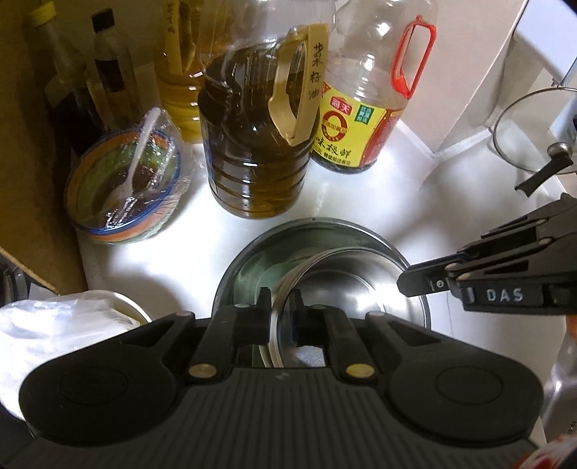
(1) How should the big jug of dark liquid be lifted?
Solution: Grip it firmly by its tan handle and keep it upright so the liquid doesn't spill.
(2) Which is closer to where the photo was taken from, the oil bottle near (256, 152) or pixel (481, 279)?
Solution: Of the oil bottle near (256, 152) and pixel (481, 279), nearest the camera position is pixel (481, 279).
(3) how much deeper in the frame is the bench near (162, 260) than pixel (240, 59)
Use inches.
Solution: The depth gap between pixel (240, 59) and the farther bench near (162, 260) is 4.8 in.
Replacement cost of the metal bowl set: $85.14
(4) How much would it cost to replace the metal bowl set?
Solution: Replacing the metal bowl set would cost $85.14.
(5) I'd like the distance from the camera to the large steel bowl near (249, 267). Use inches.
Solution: The camera depth at the large steel bowl near (249, 267) is 9.6 in.
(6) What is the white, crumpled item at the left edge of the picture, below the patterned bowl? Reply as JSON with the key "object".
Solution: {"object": "crumpled white plastic or paper"}
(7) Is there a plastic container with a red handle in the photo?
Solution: Yes, there is.
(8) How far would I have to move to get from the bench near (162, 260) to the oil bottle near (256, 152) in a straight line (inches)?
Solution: The straight-line distance between the bench near (162, 260) and the oil bottle near (256, 152) is 6.1 in.
